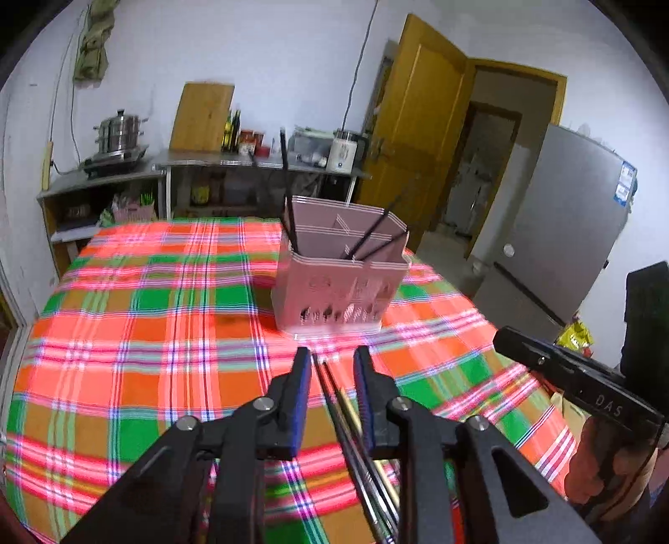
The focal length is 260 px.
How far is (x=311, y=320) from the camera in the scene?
30.7cm

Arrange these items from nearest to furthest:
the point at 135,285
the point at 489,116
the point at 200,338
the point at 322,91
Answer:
the point at 200,338, the point at 135,285, the point at 322,91, the point at 489,116

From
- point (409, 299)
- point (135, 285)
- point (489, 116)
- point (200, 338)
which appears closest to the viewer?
point (200, 338)

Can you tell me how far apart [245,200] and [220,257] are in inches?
48.32

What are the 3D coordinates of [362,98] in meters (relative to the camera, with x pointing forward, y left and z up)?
(1.489, -0.233, 1.366)

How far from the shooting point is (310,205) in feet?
1.012

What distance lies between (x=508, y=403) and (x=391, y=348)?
0.202 meters

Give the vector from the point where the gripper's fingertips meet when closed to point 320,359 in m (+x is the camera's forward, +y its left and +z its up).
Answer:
(0.159, 0.012, -0.048)

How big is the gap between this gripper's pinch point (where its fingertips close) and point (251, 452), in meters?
0.078

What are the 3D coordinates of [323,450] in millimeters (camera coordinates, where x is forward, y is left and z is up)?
(201, 7, -148)

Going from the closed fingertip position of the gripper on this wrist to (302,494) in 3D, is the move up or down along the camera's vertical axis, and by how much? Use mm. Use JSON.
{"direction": "down", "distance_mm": 137}

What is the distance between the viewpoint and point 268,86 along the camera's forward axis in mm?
1190

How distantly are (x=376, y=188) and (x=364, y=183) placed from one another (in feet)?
0.379

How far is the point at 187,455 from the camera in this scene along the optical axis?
5.2cm

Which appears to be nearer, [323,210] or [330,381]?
[330,381]

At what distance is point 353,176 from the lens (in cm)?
134.6

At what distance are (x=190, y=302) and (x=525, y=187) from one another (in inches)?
120.04

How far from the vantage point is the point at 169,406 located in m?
0.188

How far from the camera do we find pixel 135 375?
0.195 meters

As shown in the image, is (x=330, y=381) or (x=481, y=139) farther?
(x=481, y=139)

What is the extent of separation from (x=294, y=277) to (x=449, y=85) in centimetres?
199.8

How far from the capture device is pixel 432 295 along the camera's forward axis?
18.10 inches

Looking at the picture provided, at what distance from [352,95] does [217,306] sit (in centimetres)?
181.6

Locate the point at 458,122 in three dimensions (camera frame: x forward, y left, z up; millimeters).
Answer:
(1541, -1012, 1307)

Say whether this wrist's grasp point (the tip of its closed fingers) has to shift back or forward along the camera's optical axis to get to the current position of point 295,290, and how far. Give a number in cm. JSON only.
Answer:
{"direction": "forward", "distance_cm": 14.2}

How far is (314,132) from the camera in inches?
51.98

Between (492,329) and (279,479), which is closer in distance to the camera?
(279,479)
